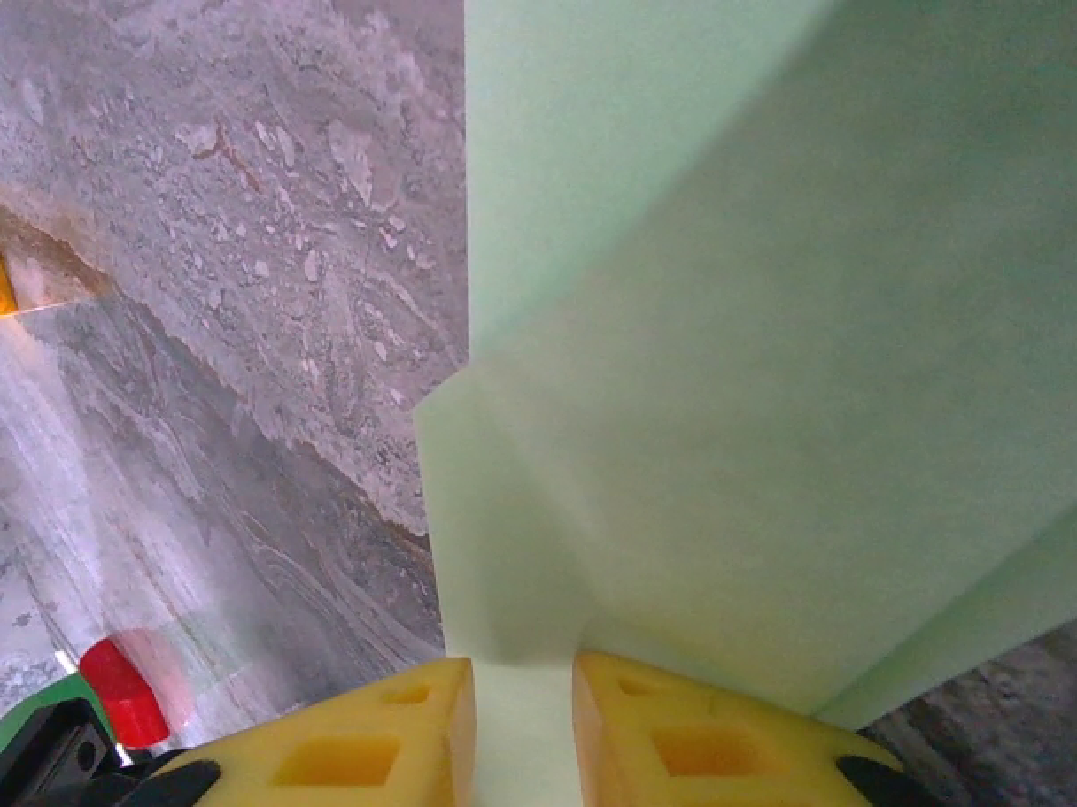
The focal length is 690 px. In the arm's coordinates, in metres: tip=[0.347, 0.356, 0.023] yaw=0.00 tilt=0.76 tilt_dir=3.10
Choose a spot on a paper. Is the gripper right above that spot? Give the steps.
Paper: pixel (716, 354)
Where the gripper would land: (551, 670)
Gap right in the picture ~ 0.020 m
Gap up in the picture ~ 0.050 m
Picture right, in the arm's axes = (cos(yaw), sin(yaw)) = (cos(0.00), sin(0.00)) = (1.000, 0.000)
Picture up, in the arm's axes = (-sin(yaw), cos(yaw)) = (0.000, 1.000)
Move = gap right * picture right + gap up * picture up = 0.020 * (1.000, 0.000) + 0.050 * (0.000, 1.000) = (0.020, 0.050) m
Goal = tip + move = (0.347, 0.356) + (0.020, 0.050) = (0.367, 0.406) m
Length of the move = sqrt(0.020**2 + 0.050**2) = 0.054 m
Lined up (within 0.02 m)? 0.054 >= 0.02, so no
